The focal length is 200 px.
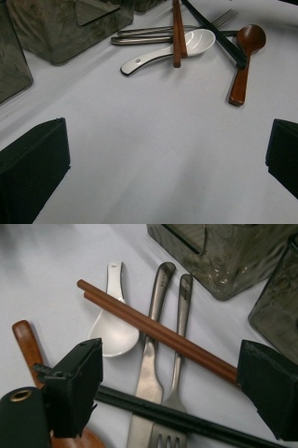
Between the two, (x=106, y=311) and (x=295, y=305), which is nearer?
(x=295, y=305)

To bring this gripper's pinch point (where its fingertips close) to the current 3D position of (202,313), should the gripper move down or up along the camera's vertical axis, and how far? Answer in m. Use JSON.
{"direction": "up", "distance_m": 0.027}

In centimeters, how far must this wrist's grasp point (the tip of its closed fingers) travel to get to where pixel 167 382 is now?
5.4

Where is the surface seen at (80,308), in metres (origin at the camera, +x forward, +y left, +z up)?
(0.207, 0.070, 0.028)

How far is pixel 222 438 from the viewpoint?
129mm

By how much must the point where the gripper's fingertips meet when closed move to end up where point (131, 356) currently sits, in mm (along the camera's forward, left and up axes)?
(60, 24, -10)

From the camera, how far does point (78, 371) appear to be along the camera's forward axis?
0.07 metres

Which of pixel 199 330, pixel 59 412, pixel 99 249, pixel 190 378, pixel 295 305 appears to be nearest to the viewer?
pixel 59 412

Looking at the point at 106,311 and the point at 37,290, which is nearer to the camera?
the point at 106,311

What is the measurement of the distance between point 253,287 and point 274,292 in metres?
0.07

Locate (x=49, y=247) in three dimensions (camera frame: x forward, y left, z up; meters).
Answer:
(0.273, 0.134, 0.119)

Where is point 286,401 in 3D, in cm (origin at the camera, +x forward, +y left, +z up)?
(6.7, -4.6, -2.2)

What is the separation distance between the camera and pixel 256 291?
0.644ft

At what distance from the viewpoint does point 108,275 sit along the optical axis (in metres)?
0.21

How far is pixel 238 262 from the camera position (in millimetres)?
158

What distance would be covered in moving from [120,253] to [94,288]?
0.09 meters

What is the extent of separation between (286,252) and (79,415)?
13.9 centimetres

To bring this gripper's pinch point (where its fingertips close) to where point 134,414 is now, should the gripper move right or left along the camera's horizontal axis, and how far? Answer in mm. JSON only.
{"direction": "left", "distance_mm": 19}

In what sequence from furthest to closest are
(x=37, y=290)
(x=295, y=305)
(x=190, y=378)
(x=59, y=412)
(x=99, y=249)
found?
(x=99, y=249)
(x=37, y=290)
(x=190, y=378)
(x=295, y=305)
(x=59, y=412)

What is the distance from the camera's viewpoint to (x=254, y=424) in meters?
0.14

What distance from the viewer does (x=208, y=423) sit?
133 millimetres

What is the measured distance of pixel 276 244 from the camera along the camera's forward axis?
0.533ft

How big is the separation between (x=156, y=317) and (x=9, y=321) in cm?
15.2

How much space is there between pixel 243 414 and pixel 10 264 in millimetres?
311

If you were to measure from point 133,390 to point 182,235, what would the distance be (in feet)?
0.50

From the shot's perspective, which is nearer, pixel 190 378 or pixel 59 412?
pixel 59 412

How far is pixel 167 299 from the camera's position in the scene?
20.2 cm
